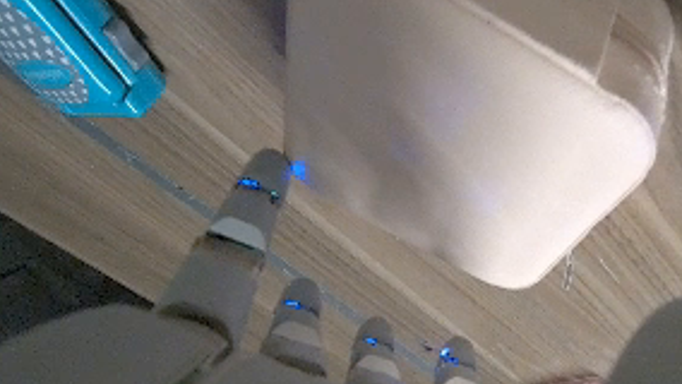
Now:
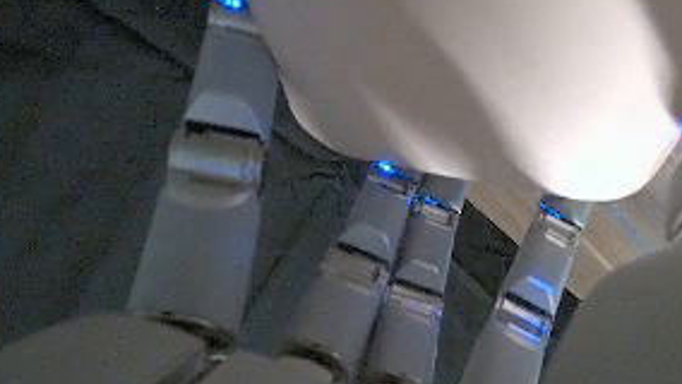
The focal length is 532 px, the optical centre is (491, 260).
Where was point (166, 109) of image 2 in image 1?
out of view
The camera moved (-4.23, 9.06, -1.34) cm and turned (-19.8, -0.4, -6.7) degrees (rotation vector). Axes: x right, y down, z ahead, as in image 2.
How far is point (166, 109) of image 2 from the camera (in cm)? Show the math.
In image 1: out of view, so can't triangulate
Depth by eye ≈ 60.4 cm
